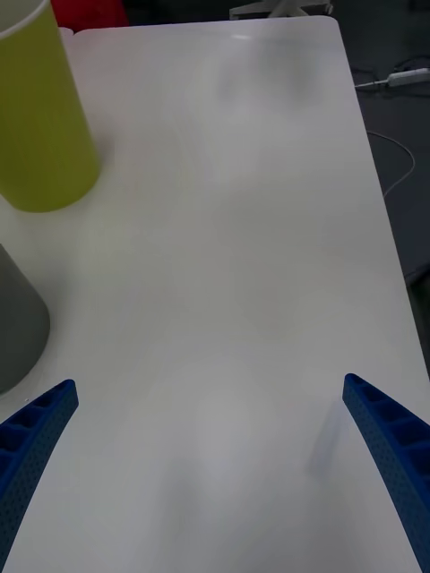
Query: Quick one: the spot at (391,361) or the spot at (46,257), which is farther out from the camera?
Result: The spot at (46,257)
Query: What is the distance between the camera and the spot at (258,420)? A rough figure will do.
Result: 35 cm
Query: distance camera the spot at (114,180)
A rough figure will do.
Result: 54 cm
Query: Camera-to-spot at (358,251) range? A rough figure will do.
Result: 44 cm
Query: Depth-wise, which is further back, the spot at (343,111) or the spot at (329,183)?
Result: The spot at (343,111)
